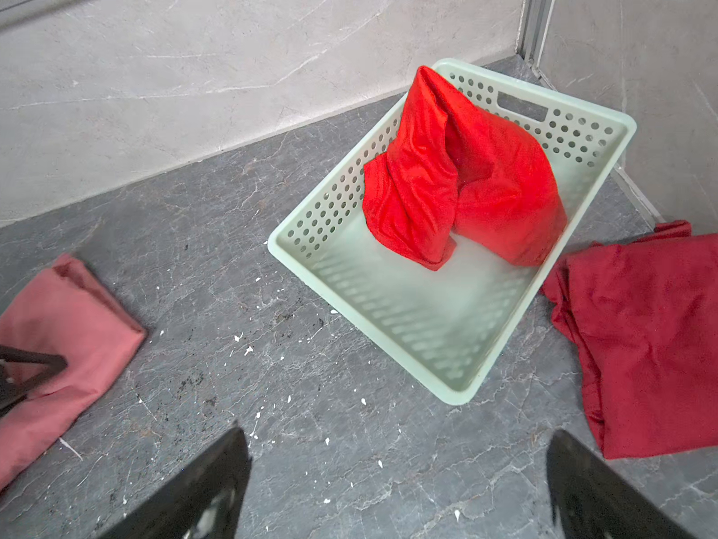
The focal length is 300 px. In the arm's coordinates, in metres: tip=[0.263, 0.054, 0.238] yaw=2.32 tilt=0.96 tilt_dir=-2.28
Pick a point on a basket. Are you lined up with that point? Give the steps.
Basket: at (453, 396)
Going straight down, the gripper lands at: (434, 440)
Error right in the image ≈ 0.021 m
Error up in the image ≈ 0.028 m
Image right, in the arm's axes = (cos(yaw), sin(yaw)) = (cos(2.32), sin(2.32)) = (-0.681, 0.732)
Image up, in the arm's axes = (-sin(yaw), cos(yaw)) = (-0.732, -0.681)
Move = error right · image right + error up · image up = 0.021 · (-0.681, 0.732) + 0.028 · (-0.732, -0.681) = (-0.035, -0.004) m
Target = tip + move = (0.263, 0.054) + (-0.035, -0.004) = (0.228, 0.050) m
Distance to move = √((-0.035)² + (-0.004)²) = 0.035 m
Lined up (within 0.02 m)? 0.035 ≥ 0.02, so no
